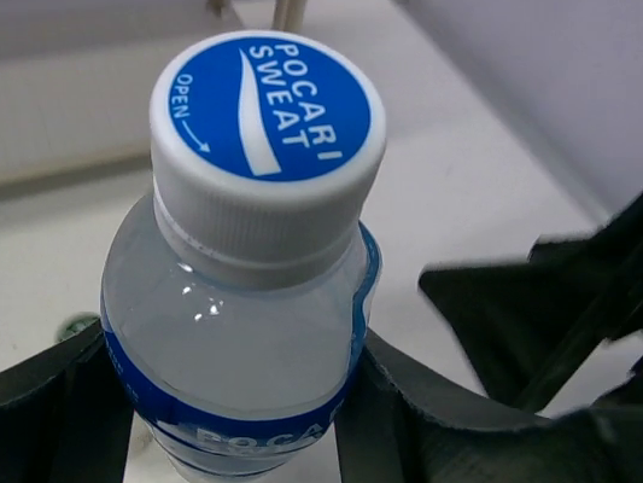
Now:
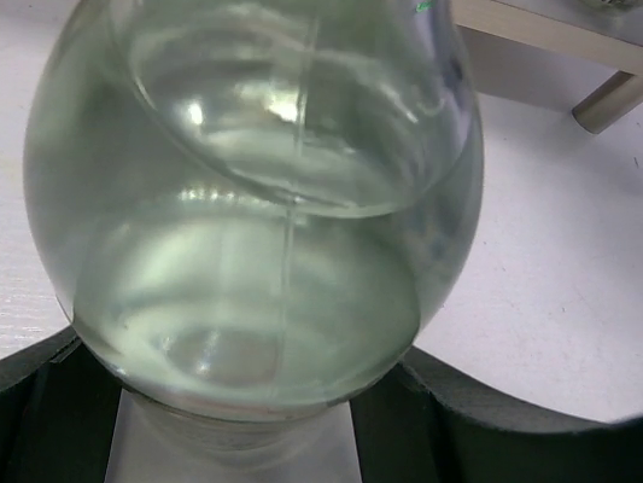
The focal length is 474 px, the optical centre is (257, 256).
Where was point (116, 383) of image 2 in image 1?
on the gripper
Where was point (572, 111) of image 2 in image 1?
hidden
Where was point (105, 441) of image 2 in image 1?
on the gripper
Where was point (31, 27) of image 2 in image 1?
out of view
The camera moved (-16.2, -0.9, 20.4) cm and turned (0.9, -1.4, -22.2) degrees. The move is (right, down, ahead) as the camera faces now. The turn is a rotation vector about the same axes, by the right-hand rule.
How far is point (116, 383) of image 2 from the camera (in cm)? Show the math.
Match in image 1: it moves with the camera, so can't triangulate
Estimated depth ≈ 12.7 cm
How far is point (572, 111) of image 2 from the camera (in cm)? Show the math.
Match in image 1: hidden, so can't triangulate
Estimated depth ≈ 31.7 cm
